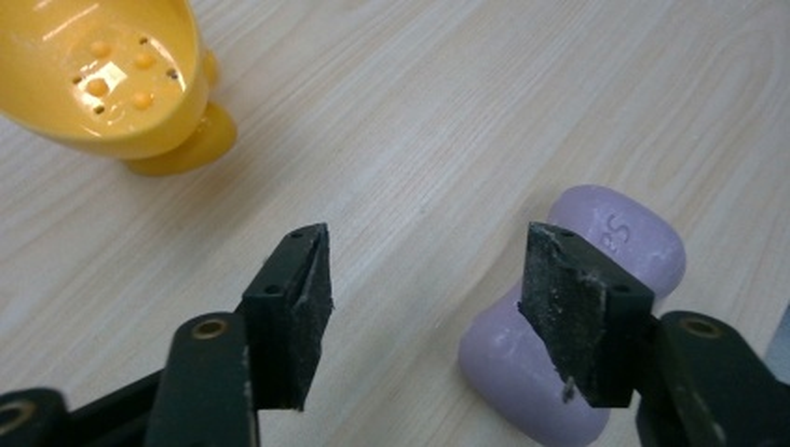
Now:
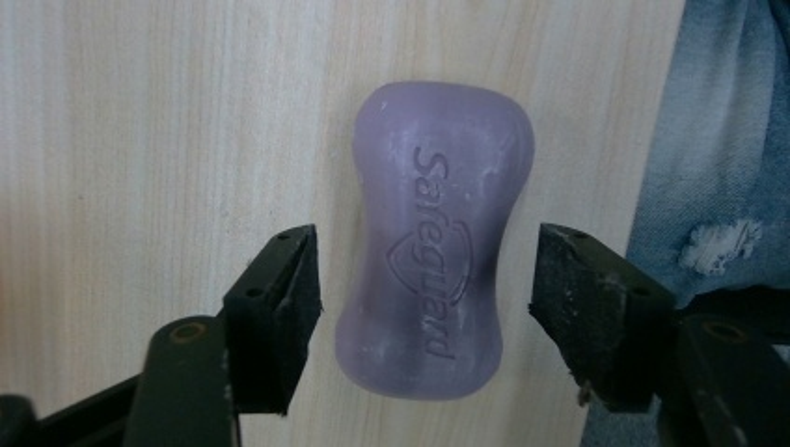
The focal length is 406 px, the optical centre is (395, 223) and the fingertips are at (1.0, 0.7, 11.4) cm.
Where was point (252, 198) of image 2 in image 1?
[448, 212]
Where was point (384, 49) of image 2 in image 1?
[584, 179]
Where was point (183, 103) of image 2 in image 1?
[441, 139]
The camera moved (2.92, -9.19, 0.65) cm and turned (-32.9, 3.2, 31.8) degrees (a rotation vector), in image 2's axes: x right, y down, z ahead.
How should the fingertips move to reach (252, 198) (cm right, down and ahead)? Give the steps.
Same point in image 1: (448, 212)
Lens distortion: small
Corrected for the turn = (448, 212) rotated by (32.9, -3.2, -31.8) degrees = (344, -69)
Disparity in y = -69 - 198 = -267 px
Pixels from centre = -69 - 223 = -292 px
Depth = (focal length × move down - pixels from centre × move ahead) / disparity = (406 × (-9.19) - (-292) × 0.65) / (-267) = (-3731.14 - (-189.8)) / (-267) = -3541.34 / (-267) = 13.3 cm
Right of the camera = (x - centre x) × depth / focal length = (252 - 395) × 13.3 / 406 = -4.7 cm
Down from the camera = (y - centre y) × depth / focal length = (198 - 223) × 13.3 / 406 = -0.8 cm
Offset = (right, down, depth) - fingertips = (-4.7, -0.8, 13.3) - (1.0, 0.7, 11.4) = (-5.7, -1.5, 1.9) cm
Between the fingers? no
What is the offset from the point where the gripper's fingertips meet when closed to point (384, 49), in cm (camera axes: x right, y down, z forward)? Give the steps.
Same point in image 1: (584, 179)
Lens distortion: small
Corrected for the turn = (584, 179) rotated by (32.9, -3.2, -31.8) degrees = (474, -225)
Disparity in y = -225 - 49 = -274 px
Pixels from centre = -225 - 223 = -448 px
Depth = (focal length × move down - pixels from centre × move ahead) / disparity = (406 × (-9.19) - (-448) × 0.65) / (-274) = (-3731.14 - (-291.2)) / (-274) = -3439.94 / (-274) = 12.6 cm
Right of the camera = (x - centre x) × depth / focal length = (384 - 395) × 12.6 / 406 = -0.3 cm
Down from the camera = (y - centre y) × depth / focal length = (49 - 223) × 12.6 / 406 = -5.4 cm
Offset = (right, down, depth) - fingertips = (-0.3, -5.4, 12.6) - (1.0, 0.7, 11.4) = (-1.3, -6.1, 1.2) cm
Between the fingers? no
